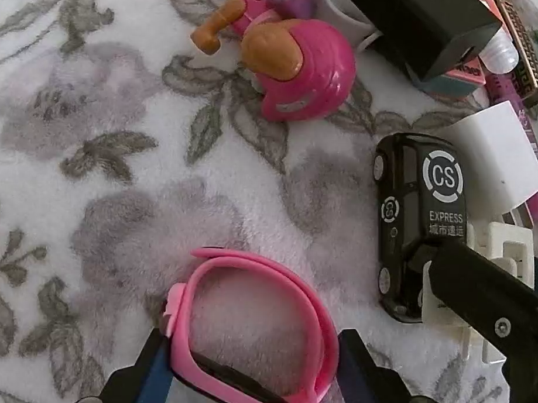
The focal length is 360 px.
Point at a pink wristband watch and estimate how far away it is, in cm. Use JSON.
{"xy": [215, 380], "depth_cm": 10.5}
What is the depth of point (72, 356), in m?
0.119
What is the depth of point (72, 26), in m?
0.133
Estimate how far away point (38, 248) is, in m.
0.122
